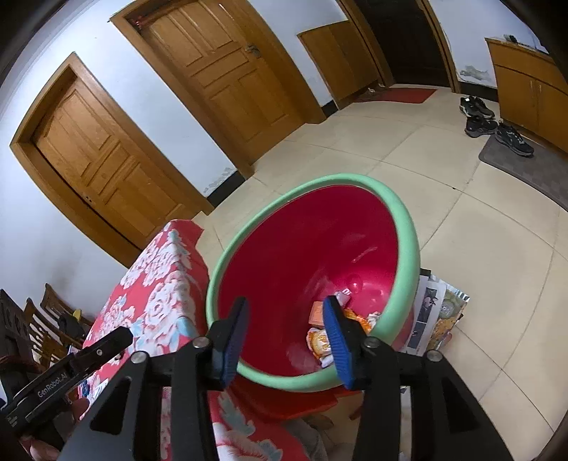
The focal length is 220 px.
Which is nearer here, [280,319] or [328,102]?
[280,319]

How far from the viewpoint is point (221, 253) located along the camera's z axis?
1317mm

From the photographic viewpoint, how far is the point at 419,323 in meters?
0.313

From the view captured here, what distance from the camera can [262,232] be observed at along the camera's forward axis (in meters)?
0.319

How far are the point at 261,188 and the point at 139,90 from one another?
126.0cm

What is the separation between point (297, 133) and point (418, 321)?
79.04 inches

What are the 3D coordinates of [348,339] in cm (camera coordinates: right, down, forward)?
(2.6, 3.8, 8.1)

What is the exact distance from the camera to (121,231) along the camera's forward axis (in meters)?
1.681

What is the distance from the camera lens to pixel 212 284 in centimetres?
27.0

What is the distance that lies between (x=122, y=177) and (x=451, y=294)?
2178 millimetres

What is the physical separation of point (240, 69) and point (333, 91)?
89.6 centimetres

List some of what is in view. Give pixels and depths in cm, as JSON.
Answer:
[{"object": "red bin", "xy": [302, 248], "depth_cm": 35.4}]

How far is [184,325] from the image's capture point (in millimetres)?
206

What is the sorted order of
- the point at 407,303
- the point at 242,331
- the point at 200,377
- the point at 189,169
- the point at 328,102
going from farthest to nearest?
the point at 328,102 → the point at 189,169 → the point at 407,303 → the point at 242,331 → the point at 200,377

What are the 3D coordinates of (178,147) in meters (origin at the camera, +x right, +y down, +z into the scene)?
(-0.811, -0.753, 1.394)

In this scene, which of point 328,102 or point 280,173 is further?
point 328,102

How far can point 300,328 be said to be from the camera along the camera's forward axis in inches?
14.83

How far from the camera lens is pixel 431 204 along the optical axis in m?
0.736
